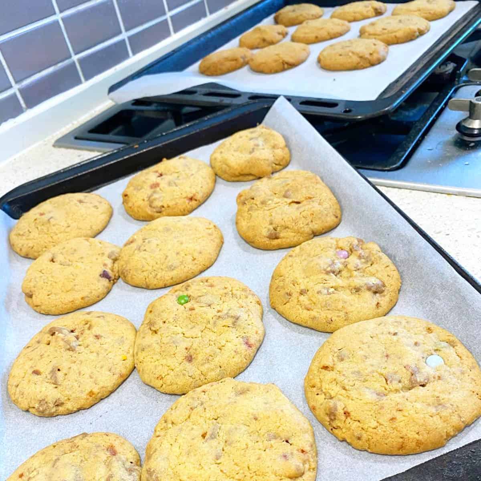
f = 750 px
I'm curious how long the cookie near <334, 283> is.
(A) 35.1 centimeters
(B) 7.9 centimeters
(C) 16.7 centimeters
B
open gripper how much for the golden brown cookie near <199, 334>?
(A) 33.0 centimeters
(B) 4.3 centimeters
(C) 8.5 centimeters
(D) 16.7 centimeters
C
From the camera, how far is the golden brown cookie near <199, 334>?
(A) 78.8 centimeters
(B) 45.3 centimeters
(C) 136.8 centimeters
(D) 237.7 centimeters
B
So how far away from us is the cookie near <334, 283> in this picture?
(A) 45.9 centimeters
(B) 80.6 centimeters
A
